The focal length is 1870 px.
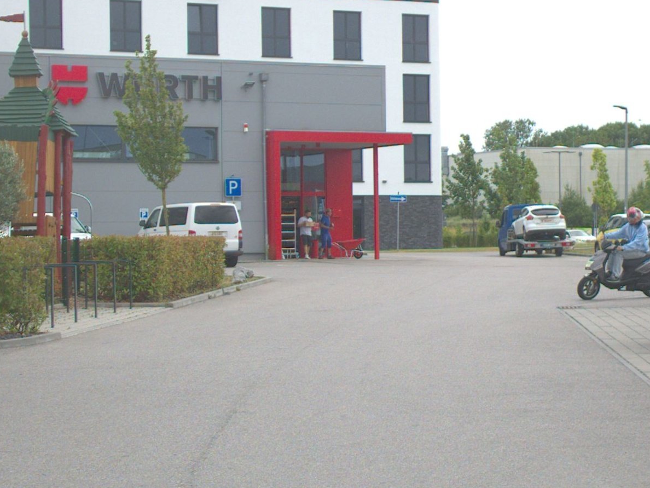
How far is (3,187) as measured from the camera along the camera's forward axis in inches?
1164

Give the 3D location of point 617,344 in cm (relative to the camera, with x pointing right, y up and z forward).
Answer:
(361, -123, 2307)

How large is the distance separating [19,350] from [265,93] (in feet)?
141

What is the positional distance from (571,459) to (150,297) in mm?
19650

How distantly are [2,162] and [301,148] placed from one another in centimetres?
3908

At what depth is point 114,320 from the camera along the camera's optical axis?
2644 centimetres

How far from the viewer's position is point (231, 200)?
5722 centimetres

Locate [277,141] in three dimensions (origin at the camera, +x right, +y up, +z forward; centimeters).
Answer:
(-163, 345, 6378)

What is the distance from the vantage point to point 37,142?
36132 millimetres

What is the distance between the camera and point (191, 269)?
3327 centimetres

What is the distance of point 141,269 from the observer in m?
31.7

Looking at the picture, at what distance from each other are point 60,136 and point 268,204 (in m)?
27.7

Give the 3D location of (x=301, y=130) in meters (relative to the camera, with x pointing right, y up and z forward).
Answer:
(-0.78, 3.83, 63.47)

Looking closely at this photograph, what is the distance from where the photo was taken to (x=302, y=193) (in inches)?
2700

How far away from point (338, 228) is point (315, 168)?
139 inches

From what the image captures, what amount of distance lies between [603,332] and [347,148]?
44554 millimetres

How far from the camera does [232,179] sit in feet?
207

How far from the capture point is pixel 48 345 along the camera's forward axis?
2182cm
